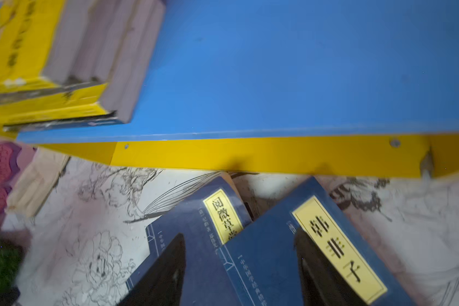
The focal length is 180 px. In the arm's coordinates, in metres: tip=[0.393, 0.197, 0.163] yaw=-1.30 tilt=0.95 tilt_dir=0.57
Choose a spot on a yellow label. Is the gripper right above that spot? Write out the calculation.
Yellow label: pixel (225, 220)
Going straight down, the gripper lands at: (280, 234)
Error right in the picture ≈ -0.063 m
Error up in the picture ≈ 0.014 m
Picture right, in the arm's axes = (cos(yaw), sin(yaw)) = (cos(-1.30), sin(-1.30)) = (0.267, -0.964)
Picture up, in the arm's axes = (-sin(yaw), cos(yaw)) = (0.964, 0.267)
Move = error right × picture right + error up × picture up = -0.063 × (0.267, -0.964) + 0.014 × (0.964, 0.267) = (-0.003, 0.064) m
Goal = tip + move = (0.393, 0.197) + (-0.003, 0.064) = (0.390, 0.261) m
Length of the move = √((-0.003)² + 0.064²) = 0.064 m
Lined up (within 0.02 m)? 0.064 ≥ 0.02, so no
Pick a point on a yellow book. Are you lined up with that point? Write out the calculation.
Yellow book: pixel (23, 3)
Going straight down, the gripper lands at: (280, 234)
Error right in the picture ≈ -0.166 m
Error up in the picture ≈ 0.172 m
Picture right, in the arm's axes = (cos(yaw), sin(yaw)) = (cos(-1.30), sin(-1.30)) = (0.267, -0.964)
Picture up, in the arm's axes = (-sin(yaw), cos(yaw)) = (0.964, 0.267)
Move = error right × picture right + error up × picture up = -0.166 × (0.267, -0.964) + 0.172 × (0.964, 0.267) = (0.121, 0.206) m
Goal = tip + move = (0.393, 0.197) + (0.121, 0.206) = (0.514, 0.403) m
Length of the move = √(0.121² + 0.206²) = 0.239 m
Lined up (within 0.02 m)? 0.239 ≥ 0.02, so no
